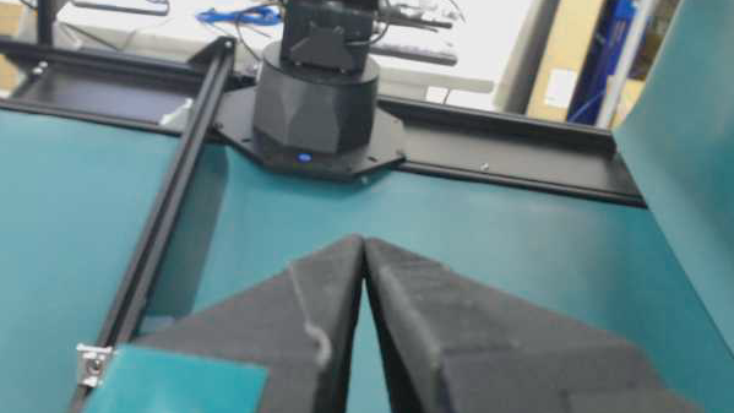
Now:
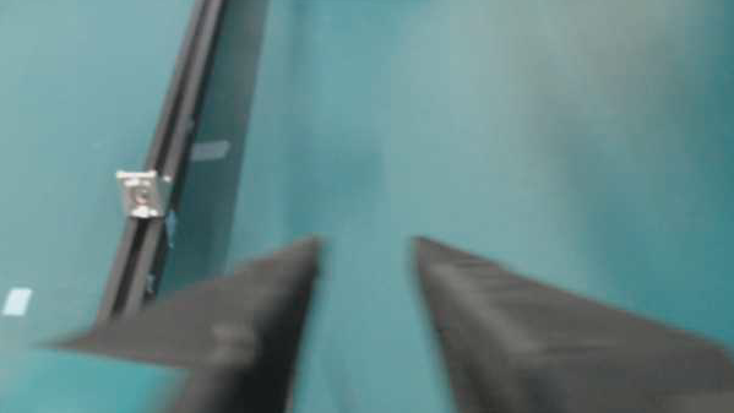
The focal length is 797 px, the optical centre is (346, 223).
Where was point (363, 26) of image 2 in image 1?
[306, 225]
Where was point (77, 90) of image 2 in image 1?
[42, 251]
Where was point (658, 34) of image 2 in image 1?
[558, 267]
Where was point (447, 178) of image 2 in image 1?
[366, 376]
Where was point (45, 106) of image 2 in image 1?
[10, 262]
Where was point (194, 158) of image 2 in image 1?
[141, 330]
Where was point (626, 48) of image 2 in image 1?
[530, 275]
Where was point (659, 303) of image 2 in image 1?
out of view
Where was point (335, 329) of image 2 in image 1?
out of view
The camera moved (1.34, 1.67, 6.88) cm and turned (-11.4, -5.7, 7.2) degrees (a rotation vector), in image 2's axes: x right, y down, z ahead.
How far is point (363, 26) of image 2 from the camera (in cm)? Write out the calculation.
Match in image 1: (306, 225)
Lens distortion: small
With the camera's turn undone = (306, 225) rotated by (11.4, 5.7, -7.2) degrees = (376, 65)
Parallax in y = 65 - 26 = 39 px
Pixels from centre = 65 - 223 = -158 px
Depth = (focal length · move down - pixels from centre · move ahead) / parallax = (797 · 1.67 - (-158) · 6.88) / 39 = (1330.99 - (-1087.04)) / 39 = 2418.03 / 39 = 62.0 cm
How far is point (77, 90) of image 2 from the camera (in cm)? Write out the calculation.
Match in image 1: (42, 251)
Lens distortion: small
With the camera's turn undone = (42, 251) rotated by (11.4, 5.7, -7.2) degrees = (124, 126)
Parallax in x = 124 - 77 = 47 px
Pixels from centre = 124 - 346 = -222 px
Depth = (focal length · move right - pixels from centre · move ahead) / parallax = (797 · 1.34 - (-222) · 6.88) / 47 = (1067.98 - (-1527.36)) / 47 = 2595.34 / 47 = 55.2 cm
